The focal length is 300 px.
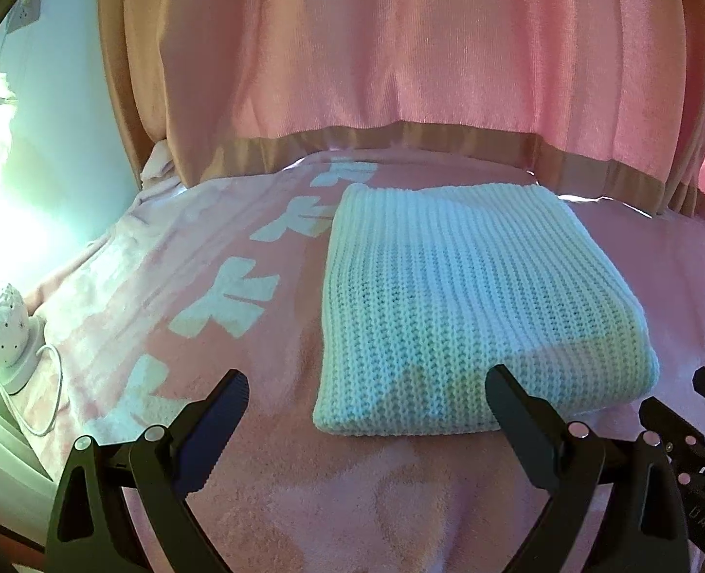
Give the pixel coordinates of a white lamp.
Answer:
(3, 326)

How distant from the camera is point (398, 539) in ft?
0.399

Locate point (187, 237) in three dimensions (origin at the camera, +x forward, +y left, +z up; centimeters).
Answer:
(37.1, 23.2, 6.8)

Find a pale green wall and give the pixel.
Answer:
(59,136)

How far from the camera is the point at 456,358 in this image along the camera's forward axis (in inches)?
5.71

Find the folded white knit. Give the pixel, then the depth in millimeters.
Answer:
[463, 297], 169 millimeters

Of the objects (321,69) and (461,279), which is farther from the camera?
(321,69)

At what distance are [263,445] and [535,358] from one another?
0.173 metres

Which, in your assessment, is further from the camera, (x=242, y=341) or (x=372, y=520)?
(x=242, y=341)

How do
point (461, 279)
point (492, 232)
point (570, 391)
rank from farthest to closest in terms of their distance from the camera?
point (492, 232) → point (461, 279) → point (570, 391)

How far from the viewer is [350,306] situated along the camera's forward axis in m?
0.178

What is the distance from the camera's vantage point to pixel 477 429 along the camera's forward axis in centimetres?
14.3

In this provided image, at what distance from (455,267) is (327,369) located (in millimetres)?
103

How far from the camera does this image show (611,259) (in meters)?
0.258

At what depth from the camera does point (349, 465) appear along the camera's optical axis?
15.9cm

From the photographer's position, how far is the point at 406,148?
1.538 feet

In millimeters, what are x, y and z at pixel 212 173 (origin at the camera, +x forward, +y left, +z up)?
(470, 254, 201)

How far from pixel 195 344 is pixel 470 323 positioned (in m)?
0.221

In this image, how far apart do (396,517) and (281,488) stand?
7.1 cm

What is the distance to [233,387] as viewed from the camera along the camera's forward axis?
0.096m

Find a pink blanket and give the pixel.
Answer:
(316,476)
